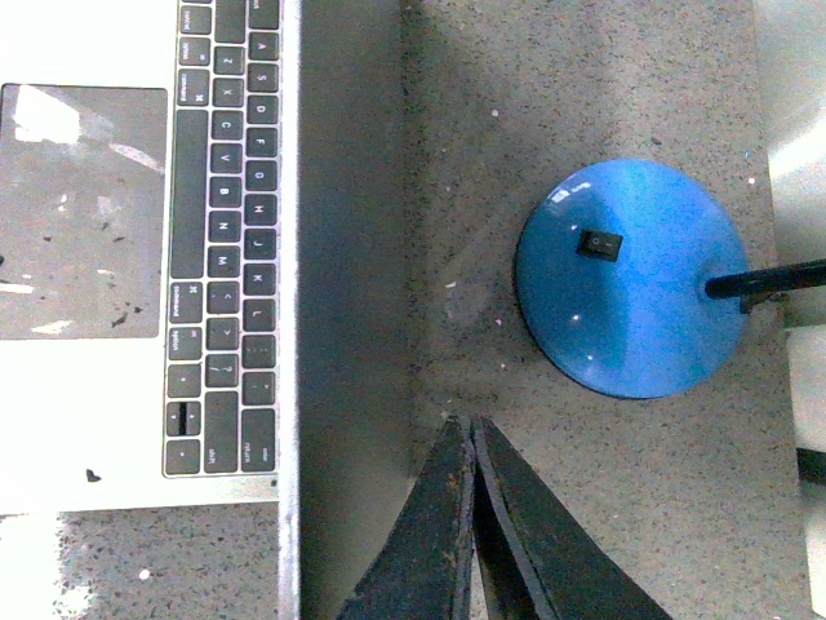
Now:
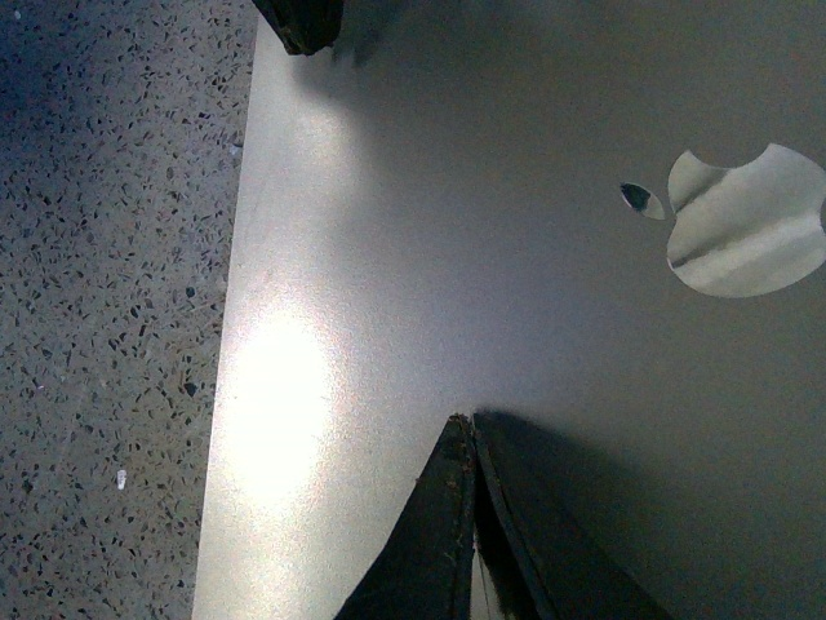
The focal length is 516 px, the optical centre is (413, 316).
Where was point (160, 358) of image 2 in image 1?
out of view
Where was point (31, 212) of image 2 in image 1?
out of view
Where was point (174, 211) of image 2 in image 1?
out of view
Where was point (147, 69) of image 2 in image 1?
out of view
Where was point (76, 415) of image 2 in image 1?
out of view
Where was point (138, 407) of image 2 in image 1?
out of view
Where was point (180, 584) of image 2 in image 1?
out of view
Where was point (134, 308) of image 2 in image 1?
out of view
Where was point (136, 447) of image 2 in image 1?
out of view
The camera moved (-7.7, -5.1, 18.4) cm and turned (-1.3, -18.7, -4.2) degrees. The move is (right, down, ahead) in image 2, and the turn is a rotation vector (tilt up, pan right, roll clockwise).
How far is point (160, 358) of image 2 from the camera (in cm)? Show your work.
Same point in image 1: out of view, so can't triangulate
Depth ≈ 13.8 cm
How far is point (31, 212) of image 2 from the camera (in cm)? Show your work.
Same point in image 1: out of view, so can't triangulate
Depth ≈ 15.6 cm
